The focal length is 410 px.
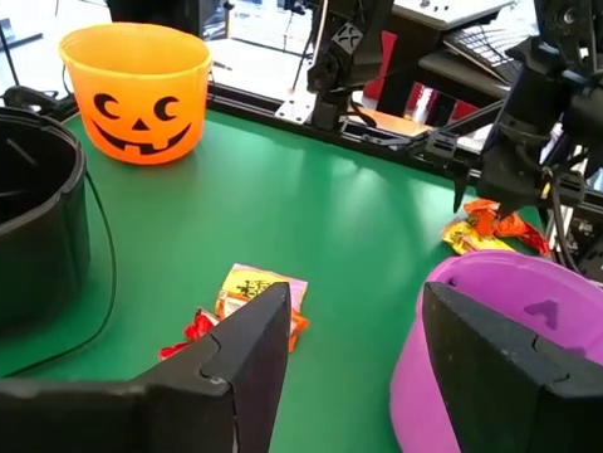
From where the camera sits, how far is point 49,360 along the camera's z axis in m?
0.327

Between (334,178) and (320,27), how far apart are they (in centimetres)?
21.8

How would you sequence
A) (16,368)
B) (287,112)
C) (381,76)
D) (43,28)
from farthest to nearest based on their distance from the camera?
(43,28)
(381,76)
(287,112)
(16,368)

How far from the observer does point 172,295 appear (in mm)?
398

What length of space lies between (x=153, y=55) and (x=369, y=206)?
1.191 ft

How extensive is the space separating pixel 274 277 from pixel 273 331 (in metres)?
0.347

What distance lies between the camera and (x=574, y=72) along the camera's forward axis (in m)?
0.372

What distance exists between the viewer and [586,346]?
1.043ft

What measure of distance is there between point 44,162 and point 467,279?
387 mm

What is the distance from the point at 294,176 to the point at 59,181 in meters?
0.296

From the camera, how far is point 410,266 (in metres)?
0.484

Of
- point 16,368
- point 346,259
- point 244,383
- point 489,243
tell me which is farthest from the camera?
point 489,243

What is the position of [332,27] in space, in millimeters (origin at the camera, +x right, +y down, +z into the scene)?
(44, -283, 578)

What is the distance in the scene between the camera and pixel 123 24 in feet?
1.769

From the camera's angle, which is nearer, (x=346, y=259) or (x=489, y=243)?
(x=346, y=259)

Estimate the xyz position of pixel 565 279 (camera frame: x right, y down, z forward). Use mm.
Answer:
(210, 42, 317)

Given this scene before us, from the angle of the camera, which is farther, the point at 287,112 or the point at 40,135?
the point at 287,112

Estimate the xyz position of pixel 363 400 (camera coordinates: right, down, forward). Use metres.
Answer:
(0.054, 0.151, 0.349)

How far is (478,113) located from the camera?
0.586 metres

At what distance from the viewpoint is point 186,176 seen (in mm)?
539

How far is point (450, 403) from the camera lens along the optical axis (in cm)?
8.7

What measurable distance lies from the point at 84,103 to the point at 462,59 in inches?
30.00

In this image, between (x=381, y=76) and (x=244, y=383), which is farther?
(x=381, y=76)
